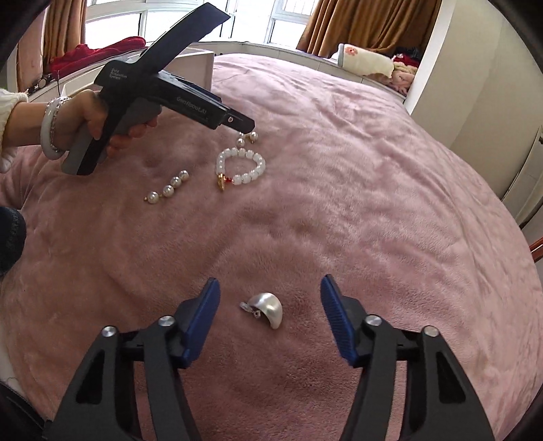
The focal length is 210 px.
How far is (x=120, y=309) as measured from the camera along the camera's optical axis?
0.114 m

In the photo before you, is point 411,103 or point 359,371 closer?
point 359,371

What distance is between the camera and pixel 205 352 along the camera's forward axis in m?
0.108

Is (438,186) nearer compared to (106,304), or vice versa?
(106,304)

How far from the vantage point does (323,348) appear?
0.366 feet

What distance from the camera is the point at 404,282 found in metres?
0.138

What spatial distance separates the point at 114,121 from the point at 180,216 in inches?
4.32

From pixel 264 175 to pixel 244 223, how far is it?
2.92 inches

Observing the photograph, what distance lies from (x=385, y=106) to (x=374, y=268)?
473 millimetres

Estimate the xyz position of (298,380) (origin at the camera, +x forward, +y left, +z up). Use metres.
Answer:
(0.098, -0.016, -0.091)

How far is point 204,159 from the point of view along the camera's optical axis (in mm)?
227

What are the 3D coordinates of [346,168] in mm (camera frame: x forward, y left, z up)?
(247, -95, 72)

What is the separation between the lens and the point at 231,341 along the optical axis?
0.115 m

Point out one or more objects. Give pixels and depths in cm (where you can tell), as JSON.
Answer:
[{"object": "silvery dome earring", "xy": [267, 307], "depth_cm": 12.4}, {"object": "bracelet", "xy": [241, 167]}, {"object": "pearl strand earring", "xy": [168, 188]}]

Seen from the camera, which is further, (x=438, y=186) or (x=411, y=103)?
(x=411, y=103)

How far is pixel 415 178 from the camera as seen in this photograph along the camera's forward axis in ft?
0.751

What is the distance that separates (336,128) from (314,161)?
151 millimetres

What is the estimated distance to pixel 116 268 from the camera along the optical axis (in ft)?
0.425
